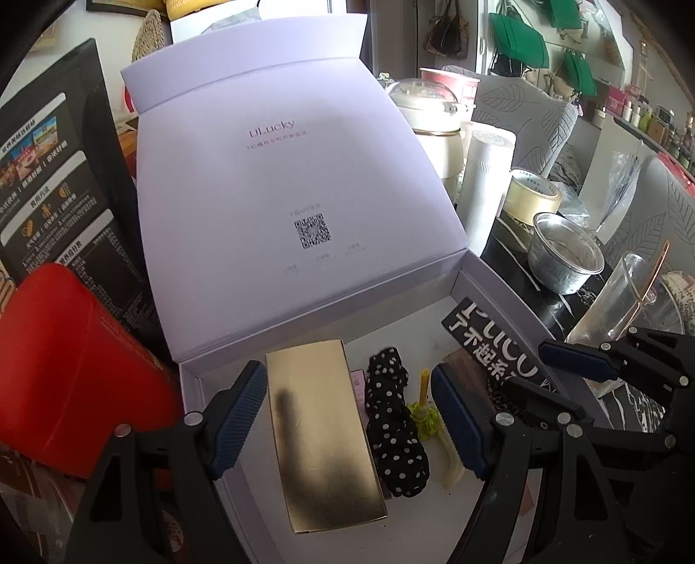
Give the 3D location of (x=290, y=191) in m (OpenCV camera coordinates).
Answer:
(-0.036, -0.066, 0.162)

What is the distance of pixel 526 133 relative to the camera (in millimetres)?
382

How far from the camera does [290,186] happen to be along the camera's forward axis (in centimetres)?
16.2

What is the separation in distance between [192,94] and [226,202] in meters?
0.130

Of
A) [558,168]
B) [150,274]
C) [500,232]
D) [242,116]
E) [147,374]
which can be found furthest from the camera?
[558,168]

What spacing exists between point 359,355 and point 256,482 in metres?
0.122

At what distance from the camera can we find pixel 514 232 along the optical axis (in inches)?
11.61

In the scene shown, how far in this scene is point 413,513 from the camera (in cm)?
12.2

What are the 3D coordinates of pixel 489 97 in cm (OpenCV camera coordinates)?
(35.3, -48.3, 45.0)

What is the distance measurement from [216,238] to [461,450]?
6.55 inches

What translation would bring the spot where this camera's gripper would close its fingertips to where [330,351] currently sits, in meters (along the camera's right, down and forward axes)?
(-0.008, -0.003, 0.012)

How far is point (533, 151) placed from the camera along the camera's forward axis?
14.79 inches

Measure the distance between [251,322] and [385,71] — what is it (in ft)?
11.557

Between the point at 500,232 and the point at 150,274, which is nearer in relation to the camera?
the point at 150,274

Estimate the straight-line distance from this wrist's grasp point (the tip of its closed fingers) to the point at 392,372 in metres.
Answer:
0.042

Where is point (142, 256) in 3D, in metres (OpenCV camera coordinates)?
(-0.153, -0.028, 0.157)

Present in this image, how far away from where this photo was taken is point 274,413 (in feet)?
0.394

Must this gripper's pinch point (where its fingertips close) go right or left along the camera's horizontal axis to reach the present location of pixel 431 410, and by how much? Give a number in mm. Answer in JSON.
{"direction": "right", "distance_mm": 52}

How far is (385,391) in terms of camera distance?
5.85 inches

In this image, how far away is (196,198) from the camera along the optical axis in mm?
149

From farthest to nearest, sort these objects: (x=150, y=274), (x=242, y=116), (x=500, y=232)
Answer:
(x=500, y=232)
(x=242, y=116)
(x=150, y=274)

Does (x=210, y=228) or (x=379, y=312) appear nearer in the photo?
(x=210, y=228)

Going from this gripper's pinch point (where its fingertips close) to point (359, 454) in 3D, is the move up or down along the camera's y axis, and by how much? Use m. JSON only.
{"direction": "down", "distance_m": 0.039}

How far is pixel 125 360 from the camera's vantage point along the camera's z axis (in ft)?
0.310

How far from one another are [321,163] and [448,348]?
168 mm

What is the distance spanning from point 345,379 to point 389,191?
12.8 centimetres

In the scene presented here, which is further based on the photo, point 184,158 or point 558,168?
point 558,168
